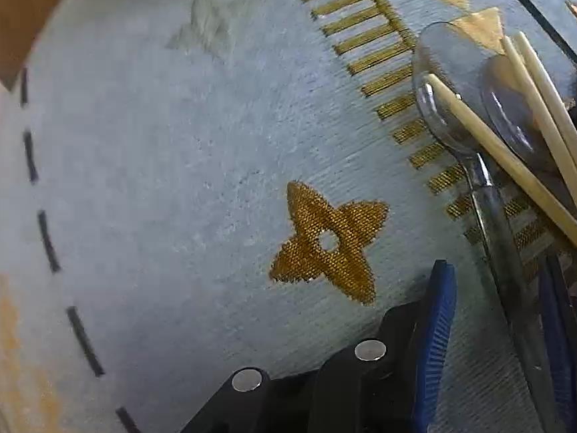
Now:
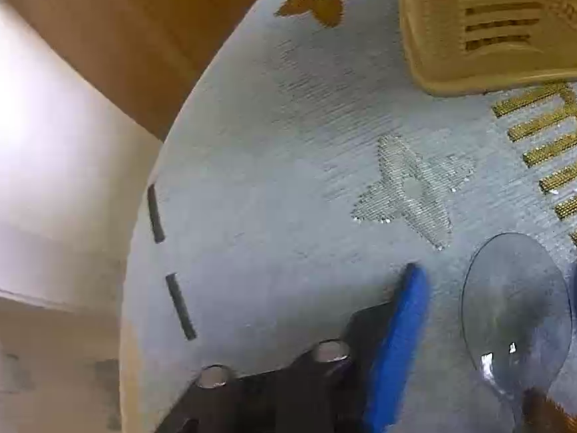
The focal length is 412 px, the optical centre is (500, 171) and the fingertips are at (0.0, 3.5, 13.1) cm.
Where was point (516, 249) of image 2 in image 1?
[284, 58]
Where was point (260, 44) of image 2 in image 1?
out of view
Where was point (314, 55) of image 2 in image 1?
out of view
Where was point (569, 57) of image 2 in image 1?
out of view
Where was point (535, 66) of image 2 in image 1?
out of view
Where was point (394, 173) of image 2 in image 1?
[200, 15]
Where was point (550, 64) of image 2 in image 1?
out of view
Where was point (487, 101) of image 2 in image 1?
out of view
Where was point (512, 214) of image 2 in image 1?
[286, 35]
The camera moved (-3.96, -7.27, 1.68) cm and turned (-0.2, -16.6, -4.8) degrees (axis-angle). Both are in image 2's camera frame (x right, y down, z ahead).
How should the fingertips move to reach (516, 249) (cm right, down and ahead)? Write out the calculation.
Same point in image 1: (284, 58)
Lens distortion: too large to triangulate
Depth ≈ 13.4 cm
Right of the camera = (x − centre x) × depth / focal length = (516 − 500) × 13.4 / 412 = 0.5 cm
Down from the camera = (y − centre y) × depth / focal length = (249 − 171) × 13.4 / 412 = 2.5 cm
Offset = (right, down, depth) − fingertips = (0.5, 2.5, 13.4) − (0.0, 3.5, 13.1) = (0.5, -1.0, 0.3) cm
Between the fingers? maybe
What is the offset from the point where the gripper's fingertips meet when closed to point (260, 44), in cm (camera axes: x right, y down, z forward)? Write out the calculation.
Same point in image 1: out of view, so can't triangulate
Depth ≈ 14.9 cm
Right of the camera ≈ -10.3 cm
Down from the camera ≈ -5.5 cm
Offset = (right, down, depth) − fingertips = (-10.3, -5.5, 14.9) − (0.0, 3.5, 13.1) = (-10.3, -9.0, 1.8) cm
Between the fingers? no
